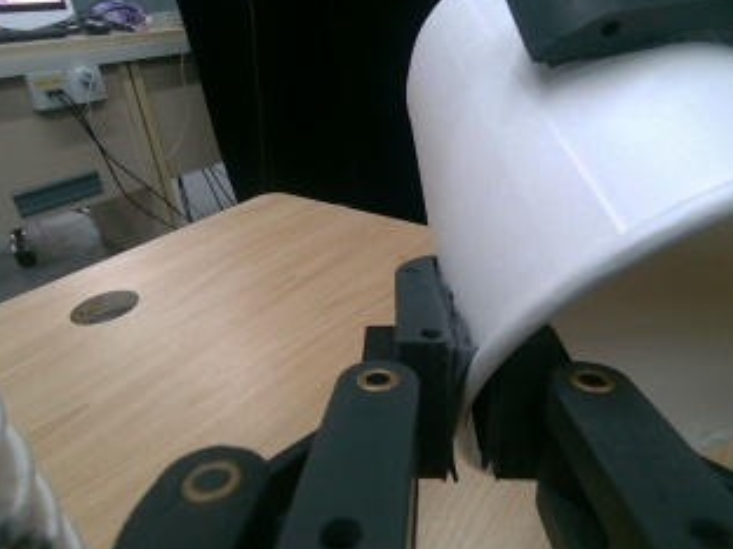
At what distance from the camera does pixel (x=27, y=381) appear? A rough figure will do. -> 0.34 metres
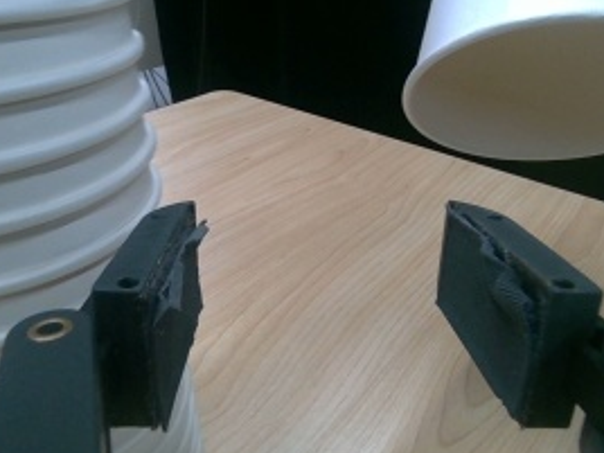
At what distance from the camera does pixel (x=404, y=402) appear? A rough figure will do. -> 0.25 metres
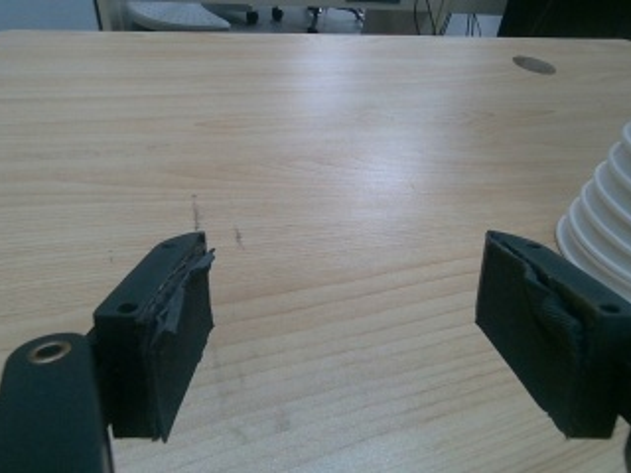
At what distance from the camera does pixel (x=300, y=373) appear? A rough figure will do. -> 0.18 metres
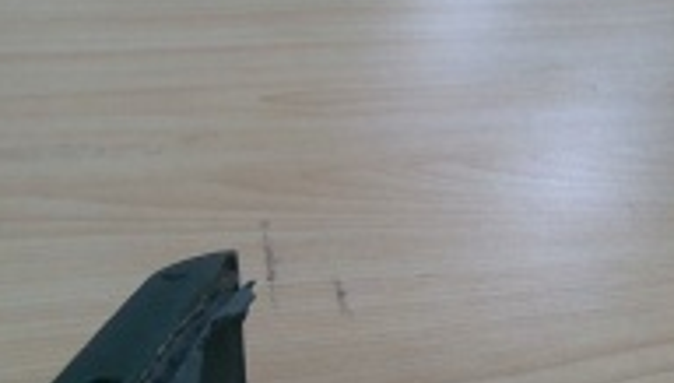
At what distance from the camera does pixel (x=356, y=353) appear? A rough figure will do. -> 0.22 metres
